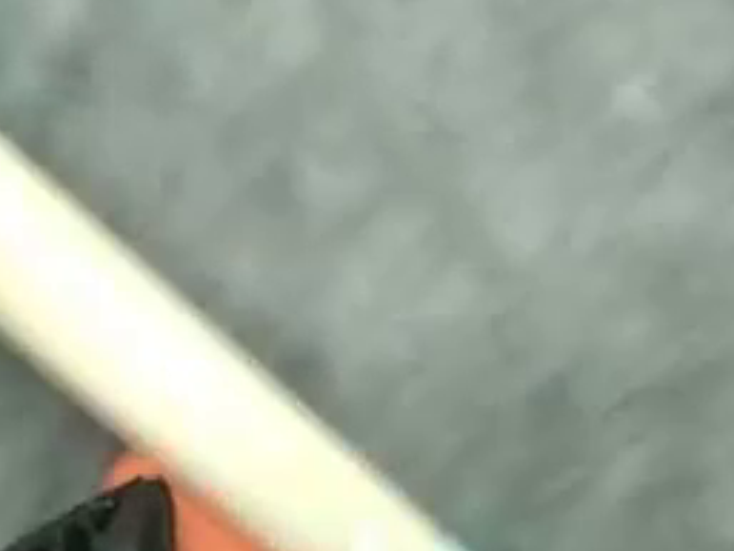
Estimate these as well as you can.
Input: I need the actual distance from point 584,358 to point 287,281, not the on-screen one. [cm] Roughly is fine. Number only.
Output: 3
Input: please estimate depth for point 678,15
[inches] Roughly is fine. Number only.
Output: 4
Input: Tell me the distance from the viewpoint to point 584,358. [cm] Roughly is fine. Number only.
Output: 12
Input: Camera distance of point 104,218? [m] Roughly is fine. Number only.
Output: 0.11
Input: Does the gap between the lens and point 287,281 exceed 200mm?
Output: no
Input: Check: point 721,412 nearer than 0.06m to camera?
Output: no
